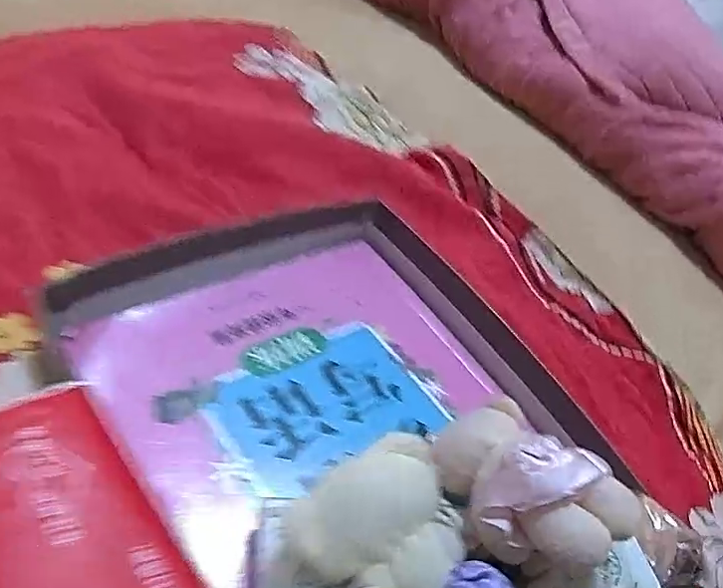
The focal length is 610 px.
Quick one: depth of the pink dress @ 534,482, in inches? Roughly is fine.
roughly 9 inches

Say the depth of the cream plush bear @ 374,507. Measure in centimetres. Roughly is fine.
roughly 20 centimetres

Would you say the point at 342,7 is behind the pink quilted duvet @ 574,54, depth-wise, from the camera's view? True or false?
true

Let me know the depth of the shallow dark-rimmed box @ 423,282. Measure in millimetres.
roughly 384 millimetres

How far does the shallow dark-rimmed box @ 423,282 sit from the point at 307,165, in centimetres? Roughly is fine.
roughly 13 centimetres

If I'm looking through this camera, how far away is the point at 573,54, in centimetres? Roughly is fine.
roughly 69 centimetres

